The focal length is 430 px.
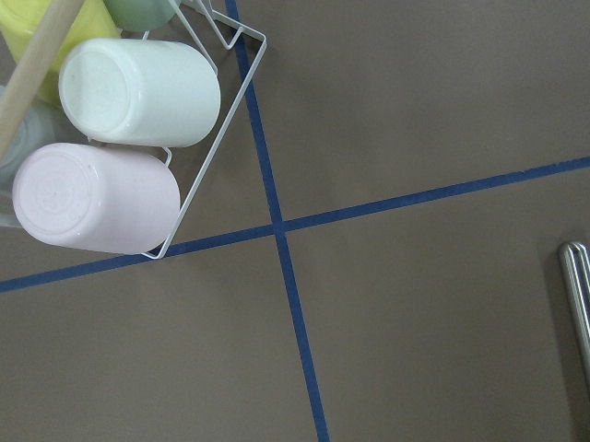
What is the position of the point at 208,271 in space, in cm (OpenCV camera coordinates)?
(-8.0, 4.4, 39.5)

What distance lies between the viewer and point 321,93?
402 millimetres

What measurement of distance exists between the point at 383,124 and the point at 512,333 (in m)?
0.23

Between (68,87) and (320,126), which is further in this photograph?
(320,126)

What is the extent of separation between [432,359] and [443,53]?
286 millimetres

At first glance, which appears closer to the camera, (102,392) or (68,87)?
(68,87)

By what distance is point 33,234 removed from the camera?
0.24m

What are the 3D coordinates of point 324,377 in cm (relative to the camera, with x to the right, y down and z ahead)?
(2.6, 14.1, 39.2)

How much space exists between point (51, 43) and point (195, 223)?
0.642ft

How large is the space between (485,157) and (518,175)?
3.5 cm

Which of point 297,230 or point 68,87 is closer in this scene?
point 68,87

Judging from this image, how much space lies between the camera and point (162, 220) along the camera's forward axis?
29.5cm

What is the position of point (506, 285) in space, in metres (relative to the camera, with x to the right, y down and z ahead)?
(0.195, 0.058, 0.397)

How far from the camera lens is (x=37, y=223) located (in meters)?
0.24

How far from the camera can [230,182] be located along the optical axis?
0.40 meters

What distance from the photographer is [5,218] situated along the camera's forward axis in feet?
0.85

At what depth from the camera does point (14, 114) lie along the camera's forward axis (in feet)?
0.74

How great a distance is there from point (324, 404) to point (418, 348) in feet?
0.33

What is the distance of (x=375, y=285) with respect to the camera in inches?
15.58

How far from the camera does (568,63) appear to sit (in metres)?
0.41

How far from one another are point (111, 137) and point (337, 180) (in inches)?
8.26
